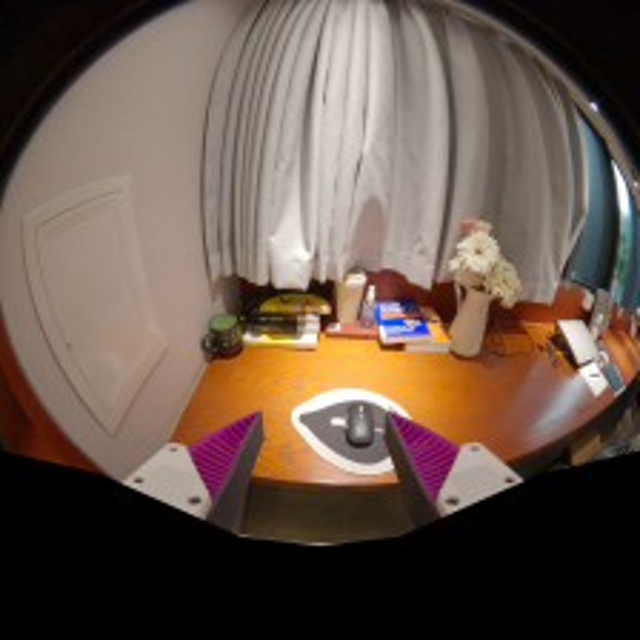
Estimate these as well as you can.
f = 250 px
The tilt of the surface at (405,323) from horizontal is 7 deg.
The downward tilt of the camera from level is 34 deg.
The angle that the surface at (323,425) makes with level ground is 1 deg.
